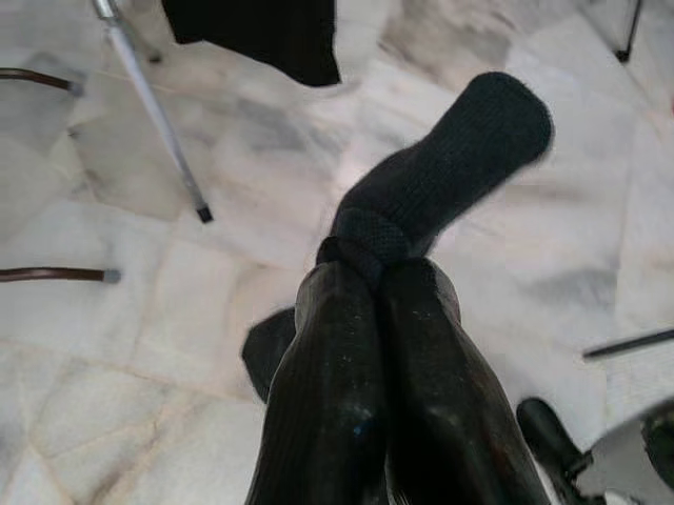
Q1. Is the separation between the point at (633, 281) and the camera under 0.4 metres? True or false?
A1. false

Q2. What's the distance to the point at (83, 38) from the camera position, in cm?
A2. 101 centimetres

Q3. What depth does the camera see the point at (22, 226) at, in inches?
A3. 33 inches

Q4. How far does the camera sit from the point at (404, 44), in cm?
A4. 103 centimetres

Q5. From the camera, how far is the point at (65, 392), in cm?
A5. 71 centimetres

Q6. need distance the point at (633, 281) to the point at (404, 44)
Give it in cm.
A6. 73 centimetres

